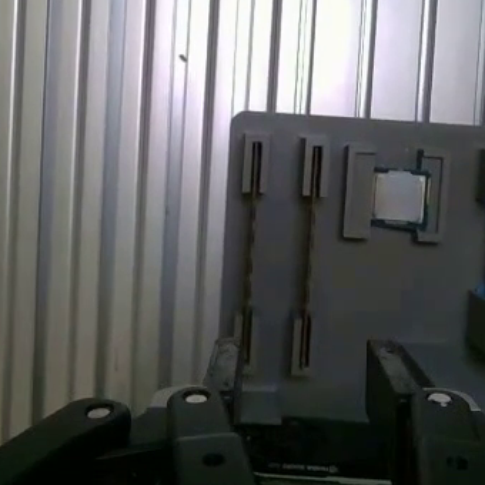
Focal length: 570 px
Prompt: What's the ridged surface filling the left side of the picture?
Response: It looks like a light grey corrugated metal panel.

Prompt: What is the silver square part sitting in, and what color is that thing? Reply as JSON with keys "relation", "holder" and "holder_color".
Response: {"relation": "in", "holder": "bracket-like holder", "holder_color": "grey"}

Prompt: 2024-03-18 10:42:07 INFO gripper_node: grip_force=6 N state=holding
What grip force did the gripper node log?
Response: The logged grip force is 6 N.

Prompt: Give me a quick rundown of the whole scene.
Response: A dark gripper reaches in from the bottom of the frame toward a grey fixture plate with raised holders. Two long thin parts stand upright in slots on the plate, with a square chip held to their right. Behind it all is a ridged, light grey metallic surface.

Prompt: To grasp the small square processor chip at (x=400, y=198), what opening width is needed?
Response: 3.2 cm

